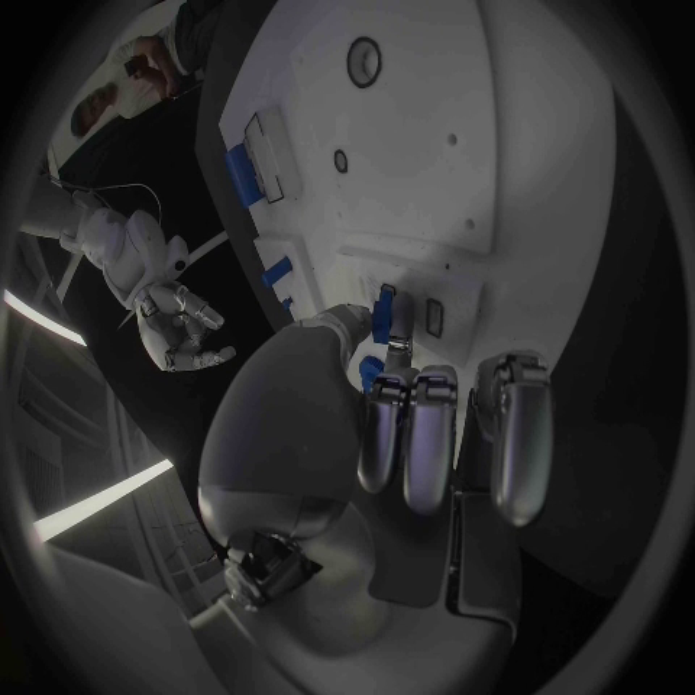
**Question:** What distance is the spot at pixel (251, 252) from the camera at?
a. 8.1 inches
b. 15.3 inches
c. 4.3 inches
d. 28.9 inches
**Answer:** b

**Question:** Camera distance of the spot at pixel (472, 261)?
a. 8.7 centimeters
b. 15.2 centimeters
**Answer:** a

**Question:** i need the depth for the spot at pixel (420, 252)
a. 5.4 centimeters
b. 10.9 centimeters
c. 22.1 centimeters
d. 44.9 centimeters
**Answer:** b

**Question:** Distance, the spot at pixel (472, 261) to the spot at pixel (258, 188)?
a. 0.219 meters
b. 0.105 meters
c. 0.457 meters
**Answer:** a

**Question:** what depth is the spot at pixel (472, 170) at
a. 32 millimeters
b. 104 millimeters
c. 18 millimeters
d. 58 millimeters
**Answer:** d

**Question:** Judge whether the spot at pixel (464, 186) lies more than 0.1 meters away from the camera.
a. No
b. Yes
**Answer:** a

